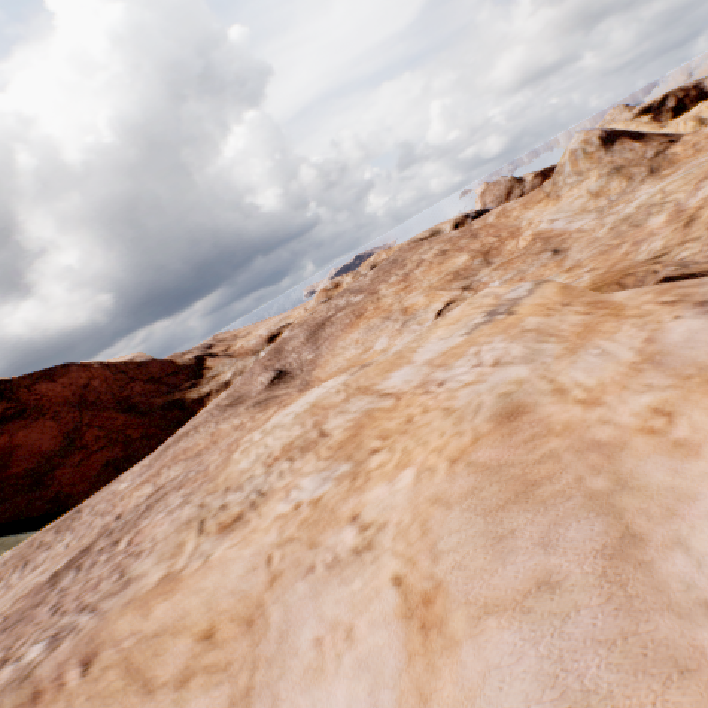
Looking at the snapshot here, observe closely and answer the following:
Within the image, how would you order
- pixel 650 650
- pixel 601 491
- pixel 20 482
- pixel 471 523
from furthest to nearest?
pixel 20 482 → pixel 471 523 → pixel 601 491 → pixel 650 650

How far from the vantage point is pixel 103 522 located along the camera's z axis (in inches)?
371

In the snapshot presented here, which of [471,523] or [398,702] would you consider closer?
[398,702]

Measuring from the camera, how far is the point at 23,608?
21.4 feet

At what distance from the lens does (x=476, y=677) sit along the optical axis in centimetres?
270

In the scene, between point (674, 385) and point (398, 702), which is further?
point (674, 385)

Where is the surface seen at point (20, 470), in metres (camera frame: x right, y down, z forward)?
(-15.30, 5.25, 23.26)

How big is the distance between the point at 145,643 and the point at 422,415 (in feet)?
11.6

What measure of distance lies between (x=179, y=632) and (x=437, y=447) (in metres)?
2.86

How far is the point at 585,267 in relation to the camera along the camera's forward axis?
10.7 meters

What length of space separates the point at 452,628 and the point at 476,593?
0.26 m

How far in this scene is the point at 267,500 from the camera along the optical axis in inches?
242

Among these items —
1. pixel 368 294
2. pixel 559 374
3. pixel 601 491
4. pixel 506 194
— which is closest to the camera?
pixel 601 491

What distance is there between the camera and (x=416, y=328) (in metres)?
14.7

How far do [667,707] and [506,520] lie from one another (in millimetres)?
1468

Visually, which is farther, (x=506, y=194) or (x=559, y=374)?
(x=506, y=194)

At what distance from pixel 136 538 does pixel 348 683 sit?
4.92 m

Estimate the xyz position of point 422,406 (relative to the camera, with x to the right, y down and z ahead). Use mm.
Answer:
(908, 655, 6206)

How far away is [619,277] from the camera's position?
9.02 metres

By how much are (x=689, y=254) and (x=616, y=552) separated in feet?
23.2

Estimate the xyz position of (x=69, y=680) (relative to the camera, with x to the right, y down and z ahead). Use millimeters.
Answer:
(-2432, 2787, 4456)

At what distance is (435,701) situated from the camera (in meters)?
2.75

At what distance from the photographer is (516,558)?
3.26 m
